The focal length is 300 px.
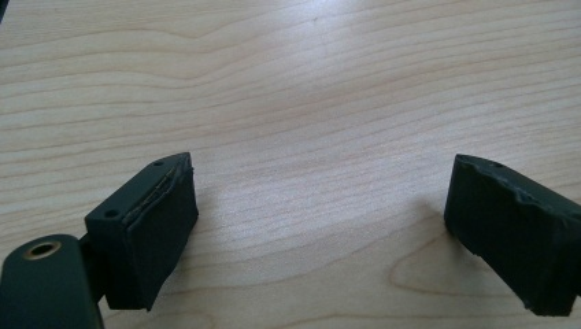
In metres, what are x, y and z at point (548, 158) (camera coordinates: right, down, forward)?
(0.095, -0.002, 0.109)

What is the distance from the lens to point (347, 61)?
13.0cm

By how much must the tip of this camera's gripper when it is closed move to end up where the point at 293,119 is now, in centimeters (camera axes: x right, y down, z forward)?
(-0.8, -2.5, 0.4)

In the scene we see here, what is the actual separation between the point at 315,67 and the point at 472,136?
68 mm

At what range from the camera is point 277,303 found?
89 millimetres

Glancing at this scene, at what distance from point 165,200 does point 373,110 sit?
0.084 meters

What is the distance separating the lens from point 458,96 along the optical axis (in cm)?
12.1

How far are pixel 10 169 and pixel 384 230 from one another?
0.447 ft

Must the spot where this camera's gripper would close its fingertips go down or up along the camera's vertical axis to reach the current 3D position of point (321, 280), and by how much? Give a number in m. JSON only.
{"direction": "down", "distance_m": 0.028}

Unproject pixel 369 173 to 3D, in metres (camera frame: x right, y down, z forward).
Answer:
(0.028, 0.003, 0.107)

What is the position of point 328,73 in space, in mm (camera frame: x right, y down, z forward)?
(16, -39, 127)

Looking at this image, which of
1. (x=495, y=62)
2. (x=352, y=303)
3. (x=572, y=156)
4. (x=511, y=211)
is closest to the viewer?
(x=511, y=211)

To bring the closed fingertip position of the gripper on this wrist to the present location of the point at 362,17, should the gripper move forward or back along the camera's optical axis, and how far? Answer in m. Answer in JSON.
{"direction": "forward", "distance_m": 0.029}

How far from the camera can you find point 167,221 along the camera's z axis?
0.246 ft

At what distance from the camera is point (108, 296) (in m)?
0.065

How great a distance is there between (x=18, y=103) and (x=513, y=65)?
0.210 m

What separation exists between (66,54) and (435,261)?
173 mm

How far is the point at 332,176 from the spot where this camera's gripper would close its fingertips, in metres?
0.009

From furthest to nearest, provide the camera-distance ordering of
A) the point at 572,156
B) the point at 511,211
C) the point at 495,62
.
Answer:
the point at 495,62 > the point at 572,156 > the point at 511,211

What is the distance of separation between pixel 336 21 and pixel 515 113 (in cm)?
8.6

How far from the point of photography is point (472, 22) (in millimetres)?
140

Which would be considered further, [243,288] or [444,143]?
[444,143]

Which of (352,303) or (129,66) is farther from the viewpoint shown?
(129,66)

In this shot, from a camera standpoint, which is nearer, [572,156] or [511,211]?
[511,211]

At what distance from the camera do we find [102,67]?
0.130 m

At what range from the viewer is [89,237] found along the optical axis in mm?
61

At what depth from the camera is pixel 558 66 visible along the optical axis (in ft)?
0.420
